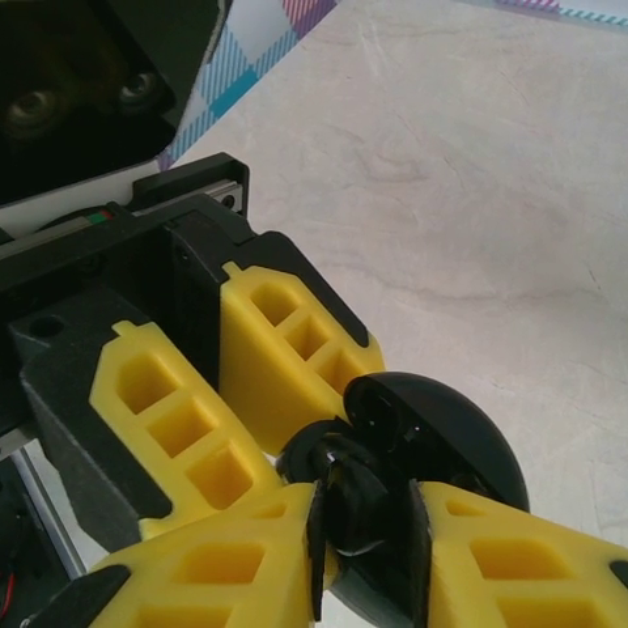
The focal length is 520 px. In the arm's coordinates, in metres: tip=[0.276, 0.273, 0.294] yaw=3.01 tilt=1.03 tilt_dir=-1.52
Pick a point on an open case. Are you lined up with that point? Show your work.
Open case: pixel (449, 432)
Going straight down, the gripper lands at: (371, 512)
Offset right in the image ≈ 0.016 m
Offset up in the image ≈ 0.014 m
Image right, in the arm's axes = (cos(yaw), sin(yaw)) = (cos(3.01), sin(3.01)) = (-0.991, 0.131)
Image up, in the arm's axes = (-sin(yaw), cos(yaw)) = (-0.131, -0.991)
Move = offset right × image right + offset up × image up = 0.016 × (-0.991, 0.131) + 0.014 × (-0.131, -0.991) = (-0.018, -0.012) m
Target = tip + move = (0.276, 0.273) + (-0.018, -0.012) = (0.258, 0.261) m
Length of the move = √((-0.018)² + (-0.012)²) = 0.022 m
Lined up (within 0.02 m)? 0.022 ≥ 0.02, so no
